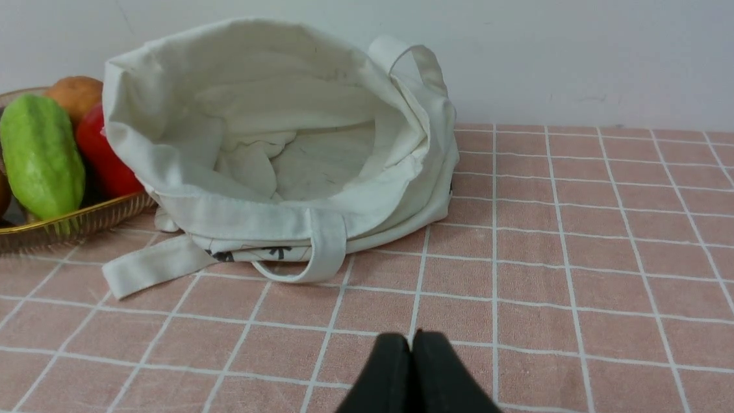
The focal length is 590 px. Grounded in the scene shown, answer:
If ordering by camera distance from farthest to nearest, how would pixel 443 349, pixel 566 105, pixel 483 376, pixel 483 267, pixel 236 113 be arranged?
pixel 566 105 > pixel 236 113 > pixel 483 267 > pixel 483 376 > pixel 443 349

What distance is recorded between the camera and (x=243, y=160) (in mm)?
475

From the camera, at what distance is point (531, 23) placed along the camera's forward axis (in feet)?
1.67

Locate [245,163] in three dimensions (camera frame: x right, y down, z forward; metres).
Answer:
(-0.096, -0.034, 0.473)

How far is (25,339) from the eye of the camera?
350 mm

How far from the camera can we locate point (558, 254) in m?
0.40

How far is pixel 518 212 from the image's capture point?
1.448 ft

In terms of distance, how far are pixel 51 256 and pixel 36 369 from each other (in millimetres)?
108

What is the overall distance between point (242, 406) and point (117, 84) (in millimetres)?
202

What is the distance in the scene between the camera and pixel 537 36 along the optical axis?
20.27 inches

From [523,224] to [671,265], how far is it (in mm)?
101

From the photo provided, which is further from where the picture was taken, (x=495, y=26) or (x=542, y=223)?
(x=495, y=26)

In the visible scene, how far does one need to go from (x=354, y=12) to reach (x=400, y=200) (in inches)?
8.49

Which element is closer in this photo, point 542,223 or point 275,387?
point 275,387

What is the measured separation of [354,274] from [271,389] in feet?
0.33

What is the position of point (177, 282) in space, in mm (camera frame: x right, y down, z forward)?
(-123, 50, 388)

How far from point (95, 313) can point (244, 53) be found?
0.19m

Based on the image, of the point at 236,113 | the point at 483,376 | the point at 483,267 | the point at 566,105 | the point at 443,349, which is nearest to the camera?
the point at 443,349

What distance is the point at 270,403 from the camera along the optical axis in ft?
0.99

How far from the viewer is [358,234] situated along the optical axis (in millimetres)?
387

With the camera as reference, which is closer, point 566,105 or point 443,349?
point 443,349

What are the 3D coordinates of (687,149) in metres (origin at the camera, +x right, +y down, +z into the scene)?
(0.283, -0.051, 0.514)

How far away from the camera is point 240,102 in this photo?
0.46 meters
